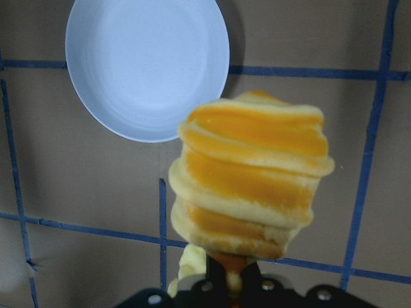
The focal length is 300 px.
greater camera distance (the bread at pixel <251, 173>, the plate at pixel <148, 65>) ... The plate
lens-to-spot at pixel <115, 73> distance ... 36 cm
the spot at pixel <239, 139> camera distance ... 11 cm
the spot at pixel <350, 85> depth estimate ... 31 cm
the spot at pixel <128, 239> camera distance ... 42 cm
